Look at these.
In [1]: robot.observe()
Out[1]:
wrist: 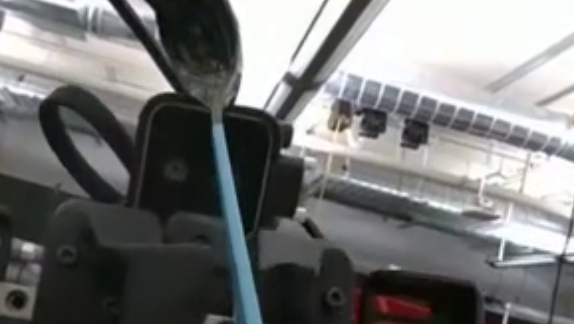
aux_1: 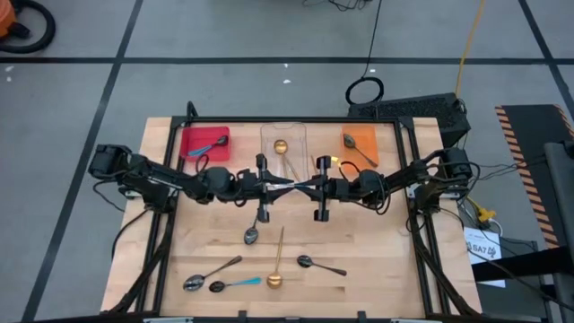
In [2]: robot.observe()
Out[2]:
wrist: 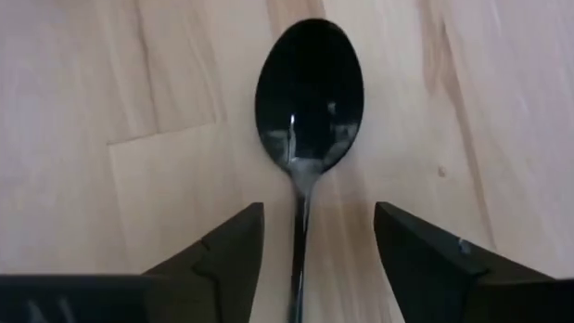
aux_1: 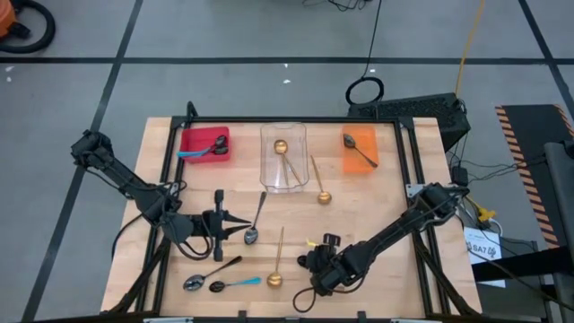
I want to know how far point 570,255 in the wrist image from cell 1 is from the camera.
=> 5.01m.
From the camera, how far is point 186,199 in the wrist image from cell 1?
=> 0.22m.
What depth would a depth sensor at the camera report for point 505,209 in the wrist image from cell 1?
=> 4.90m.
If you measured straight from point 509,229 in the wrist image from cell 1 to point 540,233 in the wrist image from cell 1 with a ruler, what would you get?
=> 0.22m.
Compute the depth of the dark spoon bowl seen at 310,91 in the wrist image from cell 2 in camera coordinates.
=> 0.10m.
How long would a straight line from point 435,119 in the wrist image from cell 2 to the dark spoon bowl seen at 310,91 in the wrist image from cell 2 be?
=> 0.05m.
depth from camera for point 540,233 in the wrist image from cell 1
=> 4.98m.
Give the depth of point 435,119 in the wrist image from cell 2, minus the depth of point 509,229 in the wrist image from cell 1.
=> -4.88m.
